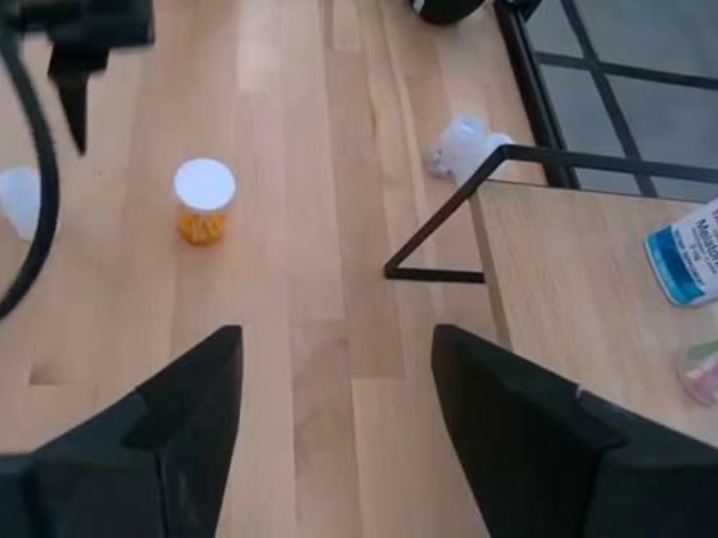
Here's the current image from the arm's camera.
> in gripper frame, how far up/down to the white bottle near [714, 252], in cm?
Down: 4 centimetres.
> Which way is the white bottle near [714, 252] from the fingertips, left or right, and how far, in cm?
Right: 23 centimetres.
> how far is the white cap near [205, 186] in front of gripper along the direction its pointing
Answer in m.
Around 0.27 metres.
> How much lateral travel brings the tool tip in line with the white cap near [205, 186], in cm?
Left: 7 centimetres.
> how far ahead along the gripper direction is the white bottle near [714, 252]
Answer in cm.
Around 16 centimetres.
